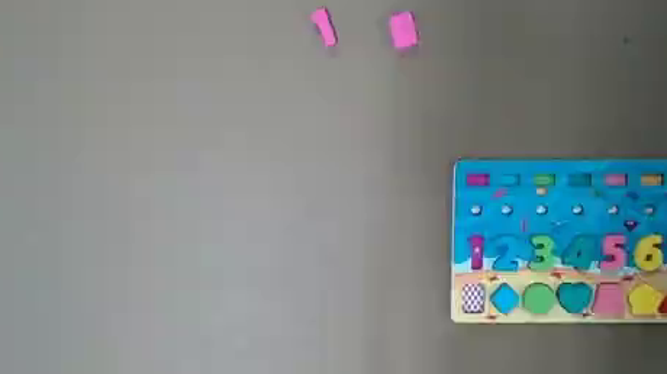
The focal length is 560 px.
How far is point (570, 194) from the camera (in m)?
0.598
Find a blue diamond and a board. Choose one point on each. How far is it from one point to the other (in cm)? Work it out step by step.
Blue diamond: pixel (505, 299), depth ≈ 61.5 cm
Board: pixel (560, 241), depth ≈ 60.5 cm
Gap in the image plane ≈ 8.5 cm
Depth gap = 61.5 − 60.5 = 1.0 cm
Distance = √(gap in the image plane² + depth gap²) = √(8.5² + 1.0²) = 8.6 cm
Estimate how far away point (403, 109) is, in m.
0.592
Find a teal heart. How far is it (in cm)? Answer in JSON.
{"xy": [576, 296], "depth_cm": 61.2}
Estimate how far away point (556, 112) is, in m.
0.589
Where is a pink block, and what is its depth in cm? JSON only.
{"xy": [402, 23], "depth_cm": 57.0}
